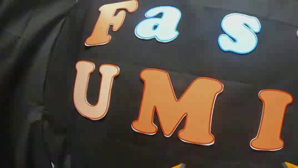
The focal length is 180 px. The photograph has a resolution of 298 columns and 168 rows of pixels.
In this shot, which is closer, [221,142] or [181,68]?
[221,142]

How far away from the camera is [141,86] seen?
0.798 metres

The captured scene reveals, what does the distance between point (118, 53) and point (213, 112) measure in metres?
0.547

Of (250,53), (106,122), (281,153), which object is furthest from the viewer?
(106,122)

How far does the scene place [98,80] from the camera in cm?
88.3

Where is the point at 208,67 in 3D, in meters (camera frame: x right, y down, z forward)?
(0.244, -0.081, 0.723)

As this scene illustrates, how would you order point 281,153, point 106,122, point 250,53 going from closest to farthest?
1. point 281,153
2. point 250,53
3. point 106,122

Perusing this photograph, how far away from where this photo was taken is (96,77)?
0.891m

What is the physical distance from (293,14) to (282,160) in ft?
2.821

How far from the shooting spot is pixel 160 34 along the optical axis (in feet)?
2.776

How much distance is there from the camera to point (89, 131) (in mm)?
849

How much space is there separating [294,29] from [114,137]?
104.9 centimetres

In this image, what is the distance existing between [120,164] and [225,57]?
71.7 cm

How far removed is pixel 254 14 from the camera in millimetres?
735

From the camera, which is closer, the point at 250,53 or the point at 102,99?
the point at 250,53

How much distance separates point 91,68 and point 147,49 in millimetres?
314

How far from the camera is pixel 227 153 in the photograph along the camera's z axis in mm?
614

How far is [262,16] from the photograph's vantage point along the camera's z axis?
0.718 metres

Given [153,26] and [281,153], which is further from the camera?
[153,26]

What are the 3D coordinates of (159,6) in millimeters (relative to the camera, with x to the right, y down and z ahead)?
(17, -469, 911)

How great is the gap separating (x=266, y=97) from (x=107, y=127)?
71.8 centimetres

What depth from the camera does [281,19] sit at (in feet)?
2.244

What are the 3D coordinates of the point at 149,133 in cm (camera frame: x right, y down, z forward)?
(-1.0, 22.7, 73.5)
